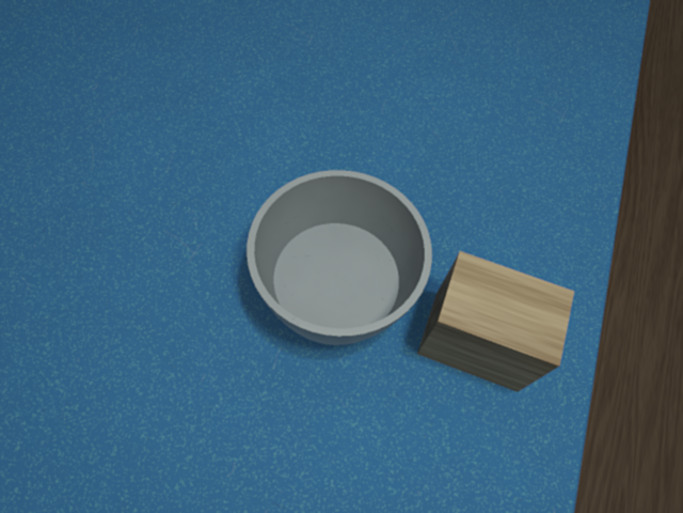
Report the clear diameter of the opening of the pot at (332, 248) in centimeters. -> approximately 11.3 centimetres
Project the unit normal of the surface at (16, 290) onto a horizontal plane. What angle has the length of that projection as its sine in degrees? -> approximately 0°
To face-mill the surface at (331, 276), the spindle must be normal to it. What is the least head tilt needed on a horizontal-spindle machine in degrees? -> approximately 90°
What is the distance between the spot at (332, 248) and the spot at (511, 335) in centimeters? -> approximately 15.2 centimetres
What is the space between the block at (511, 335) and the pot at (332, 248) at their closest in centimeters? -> approximately 1.3 centimetres
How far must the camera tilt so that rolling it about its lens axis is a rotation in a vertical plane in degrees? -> approximately 64°
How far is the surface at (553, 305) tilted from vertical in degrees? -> approximately 90°
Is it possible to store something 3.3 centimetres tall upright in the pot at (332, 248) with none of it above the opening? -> yes
